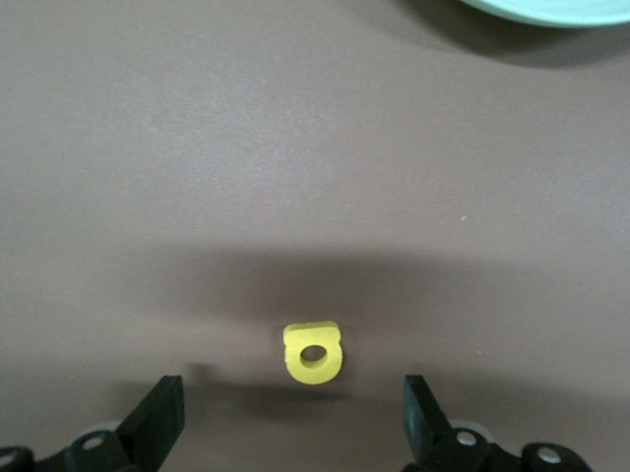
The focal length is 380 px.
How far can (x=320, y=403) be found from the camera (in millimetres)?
169

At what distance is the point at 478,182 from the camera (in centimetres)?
16.4

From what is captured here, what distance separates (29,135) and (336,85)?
12.6 centimetres

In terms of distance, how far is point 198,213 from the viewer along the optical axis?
15.8 centimetres

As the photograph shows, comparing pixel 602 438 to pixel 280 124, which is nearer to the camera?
pixel 280 124

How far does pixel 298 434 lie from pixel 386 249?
0.300ft

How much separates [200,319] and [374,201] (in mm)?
90

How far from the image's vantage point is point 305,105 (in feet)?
0.514

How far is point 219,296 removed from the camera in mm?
162

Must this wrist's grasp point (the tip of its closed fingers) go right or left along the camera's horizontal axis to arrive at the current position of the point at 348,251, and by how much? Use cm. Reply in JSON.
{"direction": "right", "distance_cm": 2.4}

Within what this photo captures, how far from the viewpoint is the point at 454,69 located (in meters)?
0.158

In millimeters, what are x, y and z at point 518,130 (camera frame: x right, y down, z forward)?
(86, -47, 162)

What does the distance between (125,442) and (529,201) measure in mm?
176

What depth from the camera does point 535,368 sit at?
0.568 ft

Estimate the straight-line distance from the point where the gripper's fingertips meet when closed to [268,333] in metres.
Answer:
0.025

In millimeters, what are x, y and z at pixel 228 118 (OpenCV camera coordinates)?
(-36, -50, 156)

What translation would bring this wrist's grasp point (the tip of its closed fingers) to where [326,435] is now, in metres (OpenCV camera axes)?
(0.014, 0.025, 0.006)

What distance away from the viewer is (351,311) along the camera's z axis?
16.6cm

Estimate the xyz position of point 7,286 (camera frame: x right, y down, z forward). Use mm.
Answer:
(-129, 19, 157)

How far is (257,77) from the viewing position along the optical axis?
0.155m

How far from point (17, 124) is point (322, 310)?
0.145 meters

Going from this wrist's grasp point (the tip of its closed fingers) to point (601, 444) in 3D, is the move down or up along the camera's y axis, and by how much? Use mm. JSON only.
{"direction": "down", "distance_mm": 34}
